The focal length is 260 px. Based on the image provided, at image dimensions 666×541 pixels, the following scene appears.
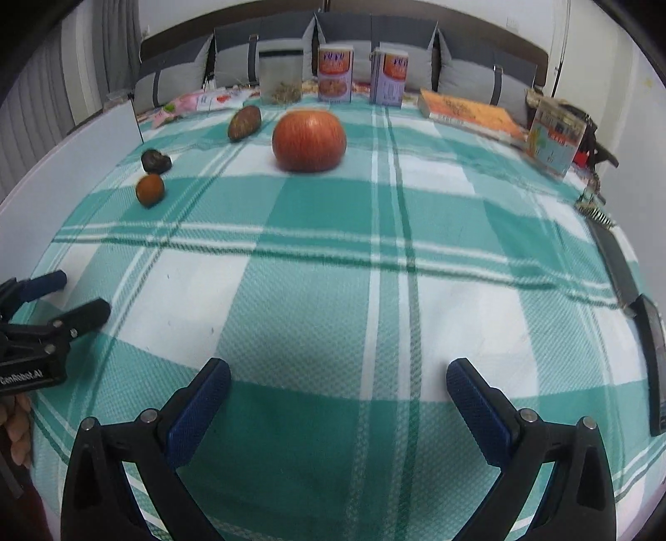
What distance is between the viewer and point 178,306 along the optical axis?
13.1 centimetres

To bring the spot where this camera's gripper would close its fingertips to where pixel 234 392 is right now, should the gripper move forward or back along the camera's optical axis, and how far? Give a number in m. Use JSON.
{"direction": "back", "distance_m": 0.023}

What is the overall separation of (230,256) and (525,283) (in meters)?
0.205

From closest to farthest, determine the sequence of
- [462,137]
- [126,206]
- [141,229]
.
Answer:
[141,229] → [126,206] → [462,137]

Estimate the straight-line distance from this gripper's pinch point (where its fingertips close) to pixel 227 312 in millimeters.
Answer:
65

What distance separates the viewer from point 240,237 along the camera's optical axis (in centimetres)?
16.6

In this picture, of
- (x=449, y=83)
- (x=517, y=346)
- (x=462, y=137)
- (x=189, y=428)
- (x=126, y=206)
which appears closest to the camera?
(x=189, y=428)

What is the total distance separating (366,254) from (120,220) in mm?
241

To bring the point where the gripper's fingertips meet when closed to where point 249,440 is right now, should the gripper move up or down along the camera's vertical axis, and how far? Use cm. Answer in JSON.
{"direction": "down", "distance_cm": 3.1}

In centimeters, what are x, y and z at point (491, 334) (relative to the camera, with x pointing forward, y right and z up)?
(12.6, 8.9, -2.8)

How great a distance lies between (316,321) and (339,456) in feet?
0.221

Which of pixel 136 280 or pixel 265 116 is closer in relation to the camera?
pixel 136 280

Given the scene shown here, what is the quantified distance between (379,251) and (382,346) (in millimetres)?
64

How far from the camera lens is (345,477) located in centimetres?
8.6

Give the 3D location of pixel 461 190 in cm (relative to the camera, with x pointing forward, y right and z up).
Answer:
(21.4, 12.0, 9.2)

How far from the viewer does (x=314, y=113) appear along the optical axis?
18.4 cm

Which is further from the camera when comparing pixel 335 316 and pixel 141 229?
pixel 141 229

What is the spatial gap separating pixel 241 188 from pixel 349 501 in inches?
9.15

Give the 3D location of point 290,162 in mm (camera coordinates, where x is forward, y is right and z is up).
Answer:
(203, -40, 108)

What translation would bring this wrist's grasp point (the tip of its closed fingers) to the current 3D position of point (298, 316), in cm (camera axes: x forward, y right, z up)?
(0.2, -2.1, 2.1)

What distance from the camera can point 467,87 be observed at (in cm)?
81.8

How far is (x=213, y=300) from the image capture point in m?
0.136

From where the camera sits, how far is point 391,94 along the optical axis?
0.365 metres

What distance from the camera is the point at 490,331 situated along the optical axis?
12.8 centimetres

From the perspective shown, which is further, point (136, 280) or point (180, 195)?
point (180, 195)

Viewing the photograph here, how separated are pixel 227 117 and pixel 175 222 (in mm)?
307

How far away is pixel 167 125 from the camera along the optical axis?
1.233ft
